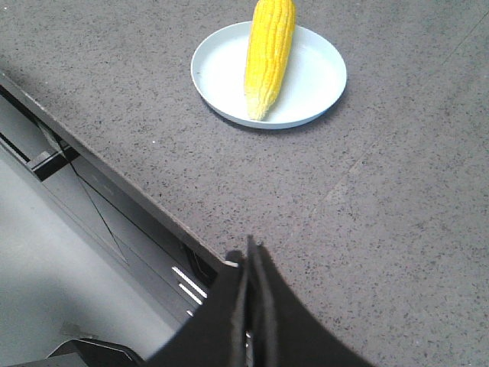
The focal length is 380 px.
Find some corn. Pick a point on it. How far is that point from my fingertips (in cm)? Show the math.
Where the fingertips would meet: at (251, 277), depth ≈ 11.7 cm
Corn: at (273, 15), depth ≈ 44.3 cm
Forward = object depth − fingertip depth = 44.3 − 11.7 = 32.6 cm
Right of the fingertips ≈ 3.4 cm
Down from the fingertips ≈ -21.8 cm
Total distance = √(forward² + right² + down²) = √(32.6² + 3.4² + (-21.8)²) = 39.4 cm
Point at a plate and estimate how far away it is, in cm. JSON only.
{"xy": [315, 79], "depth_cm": 46.3}
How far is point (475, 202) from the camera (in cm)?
36.9
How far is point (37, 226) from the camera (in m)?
1.281
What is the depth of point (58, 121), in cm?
41.4
